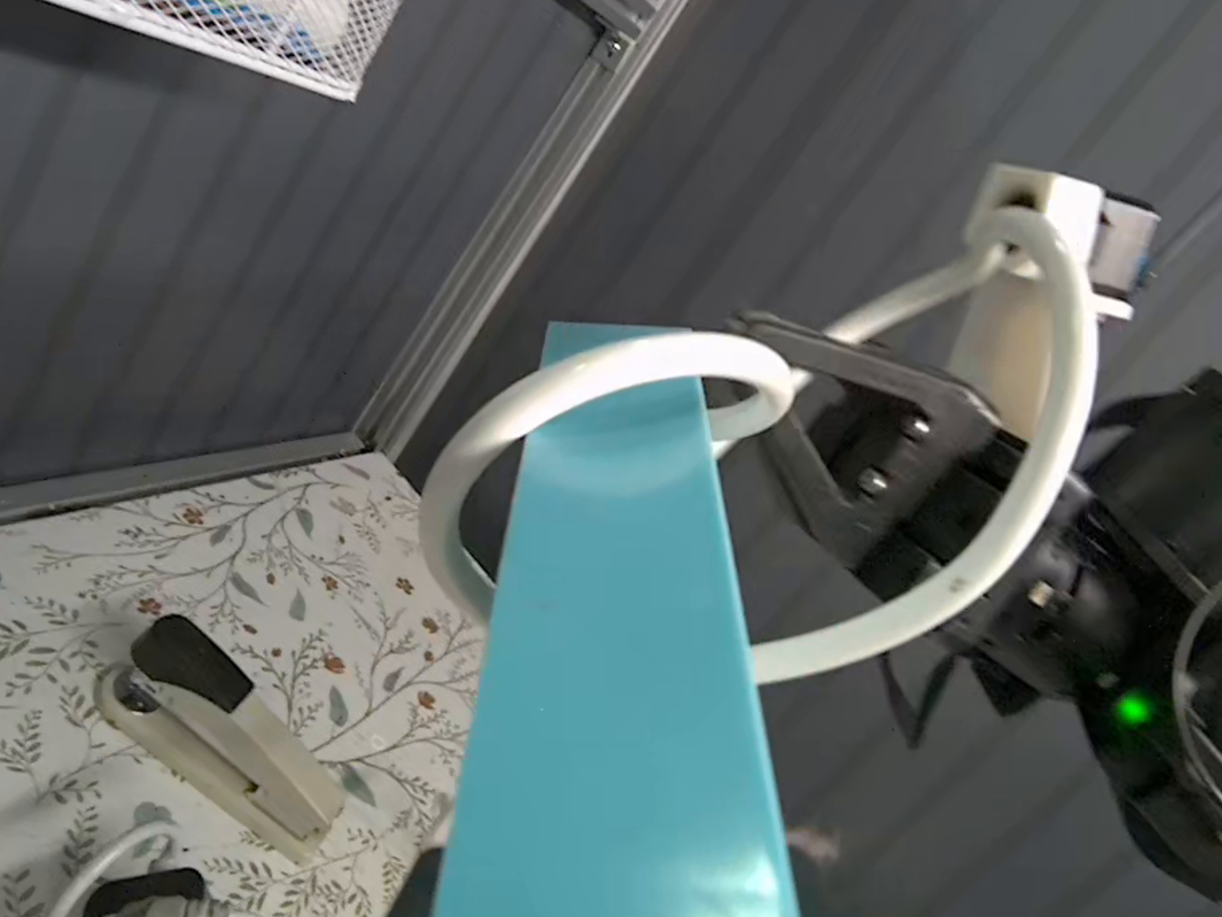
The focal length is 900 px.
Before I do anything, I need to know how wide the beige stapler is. 0.059 m
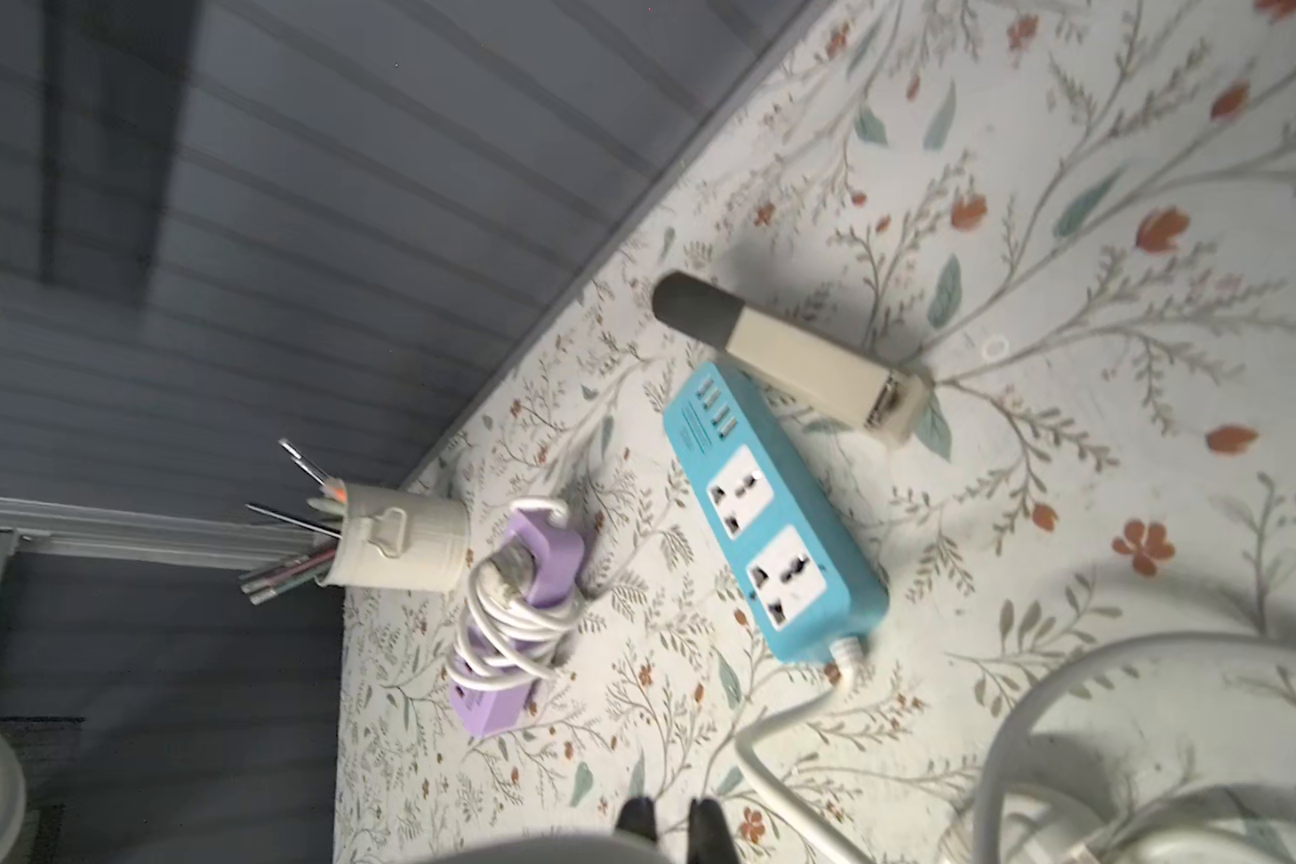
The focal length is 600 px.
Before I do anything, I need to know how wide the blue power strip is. 0.055 m
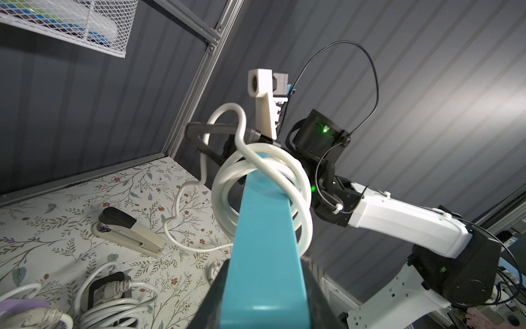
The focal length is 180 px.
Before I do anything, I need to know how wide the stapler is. 0.061 m
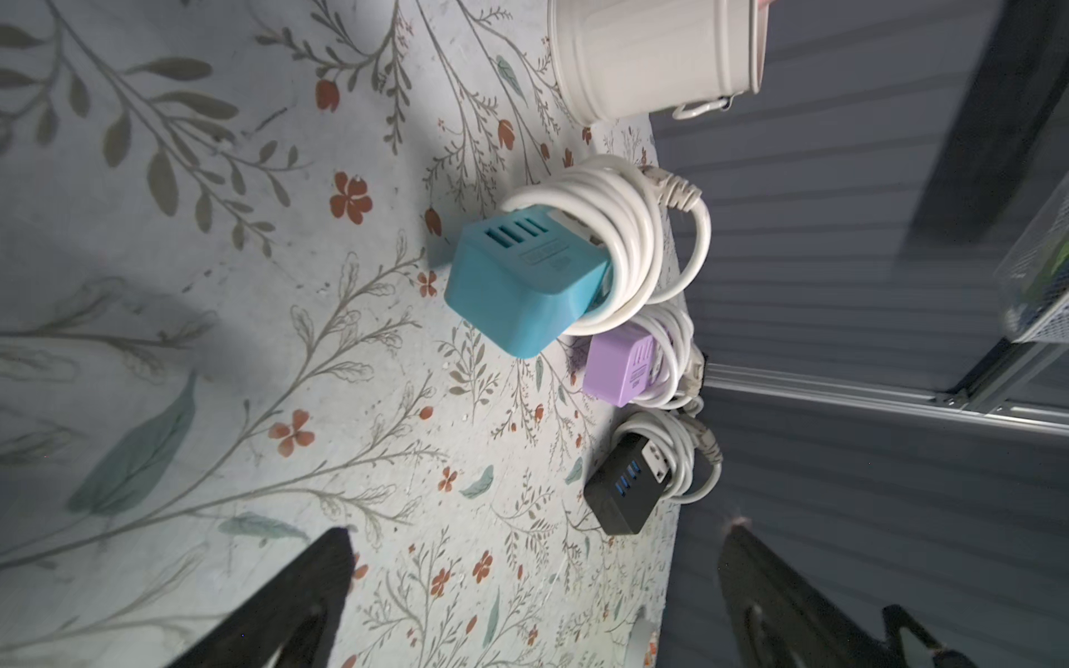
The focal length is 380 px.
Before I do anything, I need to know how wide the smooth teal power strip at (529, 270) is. 0.058 m
